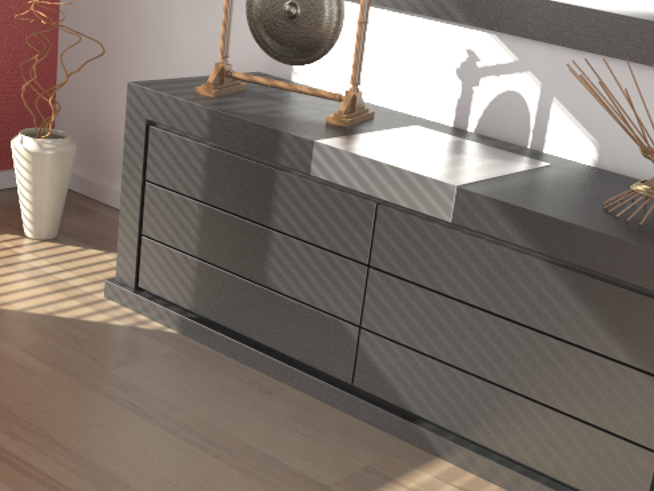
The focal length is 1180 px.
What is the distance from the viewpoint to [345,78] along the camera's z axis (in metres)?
3.36

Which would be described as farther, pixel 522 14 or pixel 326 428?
pixel 522 14

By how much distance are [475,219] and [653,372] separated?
1.59ft

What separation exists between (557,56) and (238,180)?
0.84 meters

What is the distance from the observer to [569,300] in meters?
2.37

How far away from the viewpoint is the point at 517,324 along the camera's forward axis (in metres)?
2.46

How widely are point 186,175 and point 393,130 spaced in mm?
541

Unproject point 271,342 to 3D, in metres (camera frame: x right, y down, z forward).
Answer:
(-0.14, 0.24, 2.93)

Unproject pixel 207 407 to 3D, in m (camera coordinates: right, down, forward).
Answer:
(-0.28, 0.37, 2.73)

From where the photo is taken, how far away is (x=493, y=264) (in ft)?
8.11

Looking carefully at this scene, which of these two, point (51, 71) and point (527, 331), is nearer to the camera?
point (527, 331)

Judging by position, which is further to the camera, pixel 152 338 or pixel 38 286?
pixel 38 286

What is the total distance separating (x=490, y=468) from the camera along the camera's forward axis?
2.54 m

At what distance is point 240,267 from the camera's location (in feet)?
9.71

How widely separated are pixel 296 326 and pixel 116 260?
0.66 m

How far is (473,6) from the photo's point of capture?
3.03 meters

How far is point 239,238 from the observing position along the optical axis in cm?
294

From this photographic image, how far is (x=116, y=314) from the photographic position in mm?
3191

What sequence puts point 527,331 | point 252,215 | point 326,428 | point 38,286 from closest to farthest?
point 527,331 < point 326,428 < point 252,215 < point 38,286

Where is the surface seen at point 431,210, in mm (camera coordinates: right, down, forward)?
(226, -76, 2548)

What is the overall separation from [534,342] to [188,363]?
930mm

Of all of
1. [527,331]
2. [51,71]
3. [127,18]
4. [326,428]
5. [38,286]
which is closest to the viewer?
[527,331]

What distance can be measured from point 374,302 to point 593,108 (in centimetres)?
73
